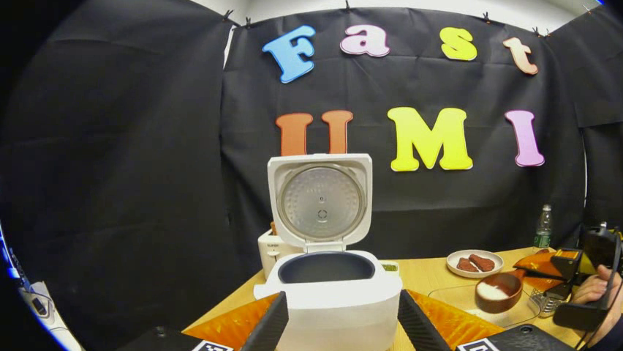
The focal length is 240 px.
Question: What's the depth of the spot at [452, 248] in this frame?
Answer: about 31.2 inches

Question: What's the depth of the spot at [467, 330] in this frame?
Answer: about 2.5 inches

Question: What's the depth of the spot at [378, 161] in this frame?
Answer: about 35.6 inches

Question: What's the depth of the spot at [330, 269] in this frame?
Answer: about 19.2 inches

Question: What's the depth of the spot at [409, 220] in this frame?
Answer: about 33.5 inches

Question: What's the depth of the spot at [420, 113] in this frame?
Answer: about 34.4 inches

